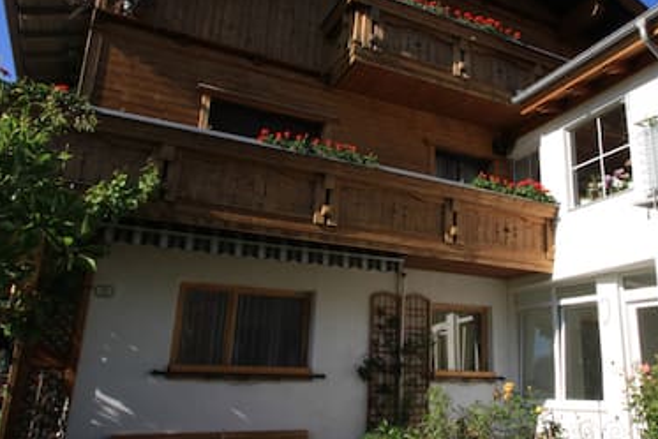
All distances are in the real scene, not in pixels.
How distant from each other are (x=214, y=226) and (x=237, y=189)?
0.61 meters

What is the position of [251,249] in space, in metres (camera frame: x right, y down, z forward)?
(-1.09, 0.42, 9.14)

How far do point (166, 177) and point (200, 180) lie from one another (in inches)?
17.2

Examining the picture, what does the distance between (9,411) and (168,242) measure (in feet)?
8.70

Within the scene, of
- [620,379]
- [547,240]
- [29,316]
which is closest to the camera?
[29,316]

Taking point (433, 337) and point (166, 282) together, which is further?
point (433, 337)

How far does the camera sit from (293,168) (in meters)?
9.10

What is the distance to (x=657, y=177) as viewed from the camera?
787 centimetres

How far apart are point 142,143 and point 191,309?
2.69 metres

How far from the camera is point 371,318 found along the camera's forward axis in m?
10.6

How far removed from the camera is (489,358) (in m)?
11.7

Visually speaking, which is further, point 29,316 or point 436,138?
point 436,138

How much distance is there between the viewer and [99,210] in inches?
294

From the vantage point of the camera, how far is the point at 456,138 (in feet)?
40.9

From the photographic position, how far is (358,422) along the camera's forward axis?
10.1m

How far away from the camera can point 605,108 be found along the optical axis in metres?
10.4

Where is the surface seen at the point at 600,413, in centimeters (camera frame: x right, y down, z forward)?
(451, 322, 957)

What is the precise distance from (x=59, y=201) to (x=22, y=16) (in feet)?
37.5

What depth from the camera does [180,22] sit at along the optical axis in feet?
35.9

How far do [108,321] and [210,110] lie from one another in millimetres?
3925

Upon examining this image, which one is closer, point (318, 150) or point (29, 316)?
point (29, 316)

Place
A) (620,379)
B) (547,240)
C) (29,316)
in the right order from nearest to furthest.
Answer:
(29,316) < (620,379) < (547,240)

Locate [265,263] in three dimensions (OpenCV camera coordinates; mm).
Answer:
(-978, 701, 10132)
